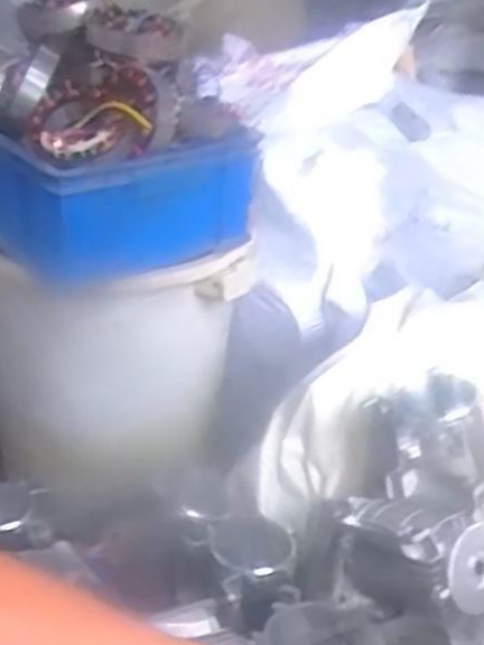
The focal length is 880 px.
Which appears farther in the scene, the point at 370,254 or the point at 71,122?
the point at 370,254

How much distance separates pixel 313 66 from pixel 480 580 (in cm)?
93.0

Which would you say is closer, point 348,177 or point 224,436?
point 348,177

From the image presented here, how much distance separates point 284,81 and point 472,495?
926mm

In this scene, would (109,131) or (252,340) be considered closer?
(109,131)

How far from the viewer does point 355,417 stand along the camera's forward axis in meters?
0.985

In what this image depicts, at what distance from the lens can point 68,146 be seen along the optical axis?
3.000 feet

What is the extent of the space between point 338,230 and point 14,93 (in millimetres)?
496

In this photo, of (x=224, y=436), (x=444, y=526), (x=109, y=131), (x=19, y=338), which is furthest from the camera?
(x=224, y=436)

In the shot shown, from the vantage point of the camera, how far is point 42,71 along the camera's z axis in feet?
3.102

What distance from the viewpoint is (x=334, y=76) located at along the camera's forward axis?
1469 mm

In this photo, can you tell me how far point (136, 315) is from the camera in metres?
1.019

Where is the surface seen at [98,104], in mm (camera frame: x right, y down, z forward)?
(-150, -226, 938)

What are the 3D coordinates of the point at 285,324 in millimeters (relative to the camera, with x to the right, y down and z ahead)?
(64, 3, 1313)

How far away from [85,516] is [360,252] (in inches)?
20.82

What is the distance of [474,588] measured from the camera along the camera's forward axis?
0.817 metres

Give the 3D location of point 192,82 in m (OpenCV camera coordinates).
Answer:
(-0.056, -0.269, 1.014)

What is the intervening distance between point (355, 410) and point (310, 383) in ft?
0.248

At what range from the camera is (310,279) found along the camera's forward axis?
123.4 cm

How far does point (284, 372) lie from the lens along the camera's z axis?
54.74 inches

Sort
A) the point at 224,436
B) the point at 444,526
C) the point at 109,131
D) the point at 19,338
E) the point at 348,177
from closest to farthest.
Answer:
1. the point at 444,526
2. the point at 109,131
3. the point at 19,338
4. the point at 348,177
5. the point at 224,436

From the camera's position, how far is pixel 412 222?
1452 millimetres

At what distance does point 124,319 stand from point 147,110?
236 mm
